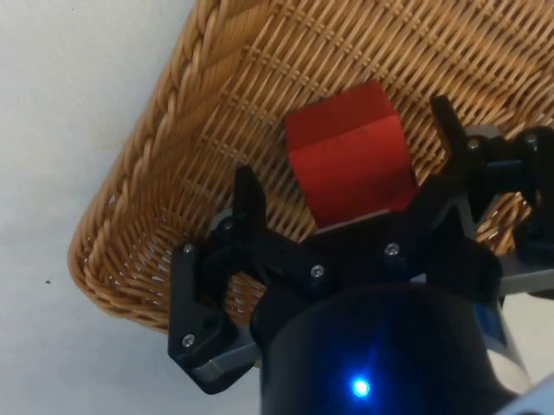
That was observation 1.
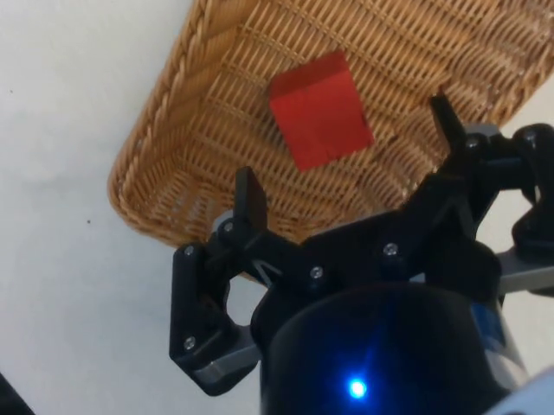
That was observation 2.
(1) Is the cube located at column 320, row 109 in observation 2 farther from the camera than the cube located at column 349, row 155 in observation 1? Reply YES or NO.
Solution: YES
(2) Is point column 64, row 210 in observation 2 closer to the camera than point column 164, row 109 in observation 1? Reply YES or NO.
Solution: NO
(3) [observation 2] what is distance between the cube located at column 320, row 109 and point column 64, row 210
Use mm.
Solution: 236
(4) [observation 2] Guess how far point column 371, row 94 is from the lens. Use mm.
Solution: 352
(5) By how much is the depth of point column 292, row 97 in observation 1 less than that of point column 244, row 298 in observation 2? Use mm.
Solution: 201
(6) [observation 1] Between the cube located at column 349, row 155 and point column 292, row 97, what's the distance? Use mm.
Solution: 59
